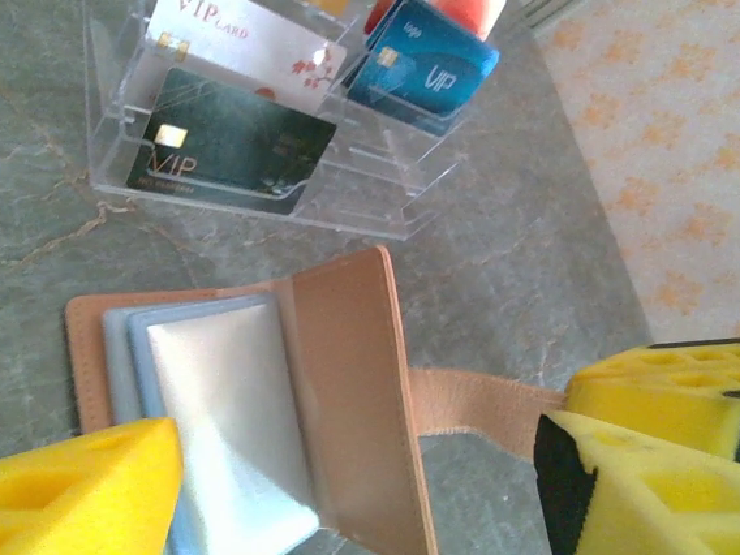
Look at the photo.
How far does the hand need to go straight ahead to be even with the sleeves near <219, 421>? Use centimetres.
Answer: 6.7
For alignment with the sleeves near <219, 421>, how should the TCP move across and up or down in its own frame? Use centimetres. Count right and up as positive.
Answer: -4.8, -6.1
